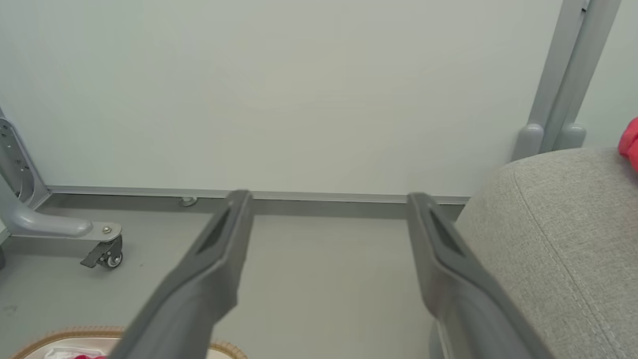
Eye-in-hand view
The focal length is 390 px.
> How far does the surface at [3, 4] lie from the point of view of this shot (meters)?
Approximately 0.586 m.
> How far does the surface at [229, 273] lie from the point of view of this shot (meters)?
Approximately 0.088 m.
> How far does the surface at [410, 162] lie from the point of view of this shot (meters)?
Approximately 0.702 m.
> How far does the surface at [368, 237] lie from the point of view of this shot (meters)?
Approximately 0.766 m.
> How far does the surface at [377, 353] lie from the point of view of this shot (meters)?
Approximately 0.572 m.
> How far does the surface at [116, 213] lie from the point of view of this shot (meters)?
Approximately 0.850 m.
